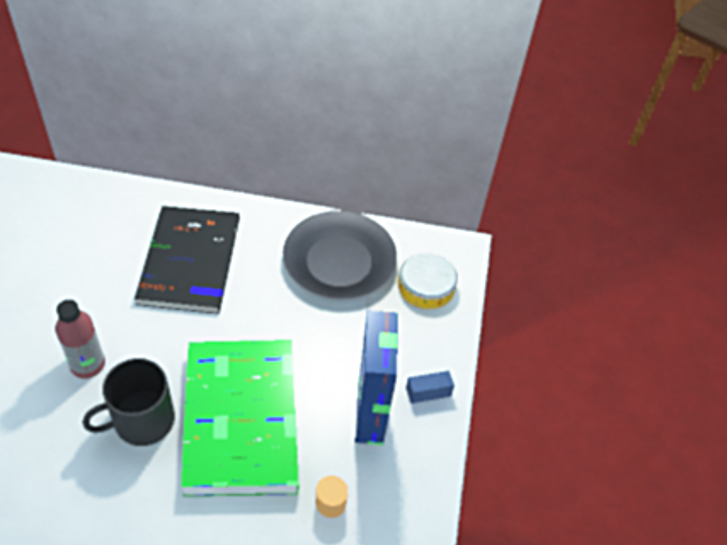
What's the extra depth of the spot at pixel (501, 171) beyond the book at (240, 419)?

Close to 163.5 cm.

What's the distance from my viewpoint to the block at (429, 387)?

I'd estimate 111.3 cm.

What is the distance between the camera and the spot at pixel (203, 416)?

Estimated at 105.9 cm.

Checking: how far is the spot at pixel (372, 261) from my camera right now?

Estimated at 127.1 cm.

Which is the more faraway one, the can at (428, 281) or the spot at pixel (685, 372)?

The spot at pixel (685, 372) is further.

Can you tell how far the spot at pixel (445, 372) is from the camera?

It's 112.9 cm away.

